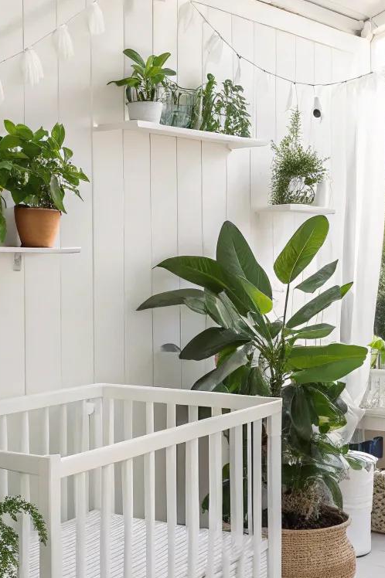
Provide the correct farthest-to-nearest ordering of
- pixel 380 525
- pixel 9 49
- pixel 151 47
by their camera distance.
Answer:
pixel 380 525, pixel 151 47, pixel 9 49

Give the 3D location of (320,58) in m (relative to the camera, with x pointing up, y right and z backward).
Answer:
(1.06, 0.59, -4.42)

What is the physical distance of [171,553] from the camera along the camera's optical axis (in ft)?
7.60

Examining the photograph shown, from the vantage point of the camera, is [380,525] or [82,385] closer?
[82,385]

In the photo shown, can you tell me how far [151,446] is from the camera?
227 cm

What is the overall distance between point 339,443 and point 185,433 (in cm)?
136

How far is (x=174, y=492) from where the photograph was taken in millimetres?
2536

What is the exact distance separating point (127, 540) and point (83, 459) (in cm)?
27

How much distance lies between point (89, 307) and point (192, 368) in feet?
2.01

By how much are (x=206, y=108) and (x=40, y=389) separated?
121 centimetres

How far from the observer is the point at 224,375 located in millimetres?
3143

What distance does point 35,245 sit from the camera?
9.01ft

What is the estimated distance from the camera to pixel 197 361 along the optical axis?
3597mm

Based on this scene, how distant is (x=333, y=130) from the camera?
14.6ft

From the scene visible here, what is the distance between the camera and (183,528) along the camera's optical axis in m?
3.04

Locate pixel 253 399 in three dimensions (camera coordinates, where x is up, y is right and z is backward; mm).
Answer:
(-334, 183, -2829)

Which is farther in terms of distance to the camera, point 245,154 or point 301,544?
point 245,154

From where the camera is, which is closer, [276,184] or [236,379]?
[236,379]

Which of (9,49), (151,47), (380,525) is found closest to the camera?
(9,49)

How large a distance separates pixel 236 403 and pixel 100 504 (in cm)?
75

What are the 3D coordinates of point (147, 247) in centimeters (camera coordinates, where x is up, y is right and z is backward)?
(15, -16, -344)

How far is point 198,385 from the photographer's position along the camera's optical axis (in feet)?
10.4

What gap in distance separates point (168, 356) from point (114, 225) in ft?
1.83
